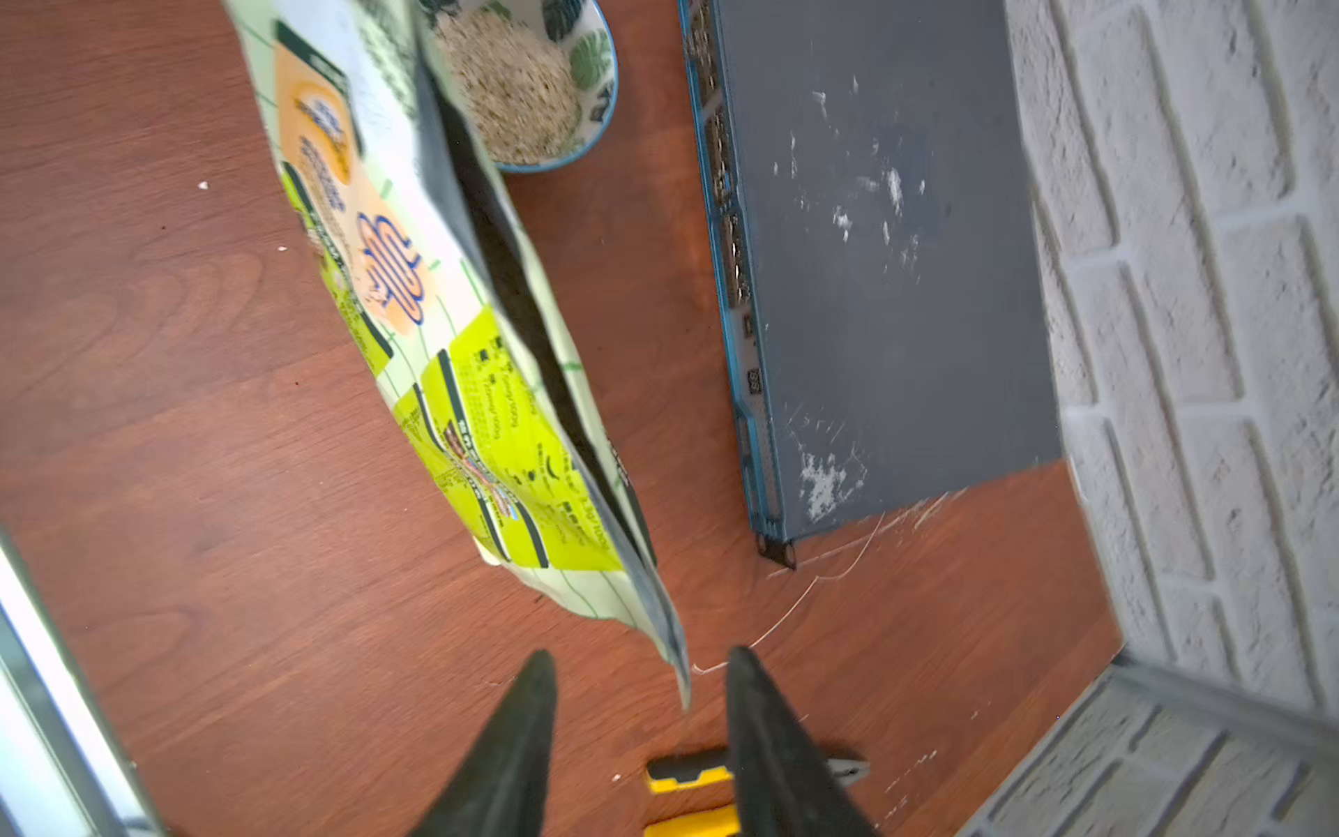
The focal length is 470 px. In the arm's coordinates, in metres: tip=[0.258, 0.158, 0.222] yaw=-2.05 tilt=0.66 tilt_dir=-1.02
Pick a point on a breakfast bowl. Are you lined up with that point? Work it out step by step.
Breakfast bowl: at (595, 68)
Where the gripper would land, going straight down: (520, 527)
Offset right in the picture ≈ 0.027 m
Offset up in the picture ≈ 0.252 m
Picture right, in the arm's axes = (cos(yaw), sin(yaw)) = (cos(-2.05), sin(-2.05)) = (-0.461, -0.887)
Picture up, in the arm's axes = (-sin(yaw), cos(yaw)) = (0.887, -0.461)
Move = offset right · picture right + offset up · picture up = 0.027 · (-0.461, -0.887) + 0.252 · (0.887, -0.461) = (0.211, -0.140) m
New position = tip + move = (0.258, 0.158) + (0.211, -0.140) = (0.469, 0.018) m
Distance to move = √(0.211² + (-0.140)²) = 0.253 m
Lined up (within 0.02 m)? 0.253 ≥ 0.02, so no
